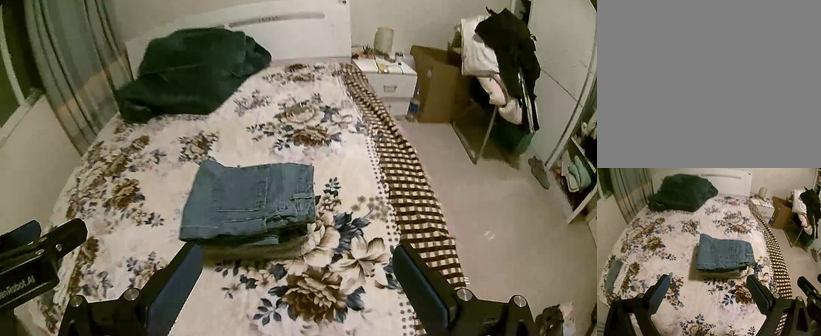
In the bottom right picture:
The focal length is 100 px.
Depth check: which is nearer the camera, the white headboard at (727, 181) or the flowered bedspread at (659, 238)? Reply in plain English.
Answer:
When the white headboard at (727, 181) and the flowered bedspread at (659, 238) are compared by distance to the camera, the closer is the flowered bedspread.
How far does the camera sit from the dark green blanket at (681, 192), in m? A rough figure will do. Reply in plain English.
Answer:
The distance between the lens and the dark green blanket at (681, 192) is 0.96 metres.
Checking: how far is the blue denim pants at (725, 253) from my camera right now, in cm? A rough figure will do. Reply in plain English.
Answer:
Along the camera's viewing axis, the blue denim pants at (725, 253) is 52 centimetres out.
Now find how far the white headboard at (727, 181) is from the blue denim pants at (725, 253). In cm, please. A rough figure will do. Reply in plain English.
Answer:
The distance separating the blue denim pants at (725, 253) and the white headboard at (727, 181) is roughly 127 centimetres.
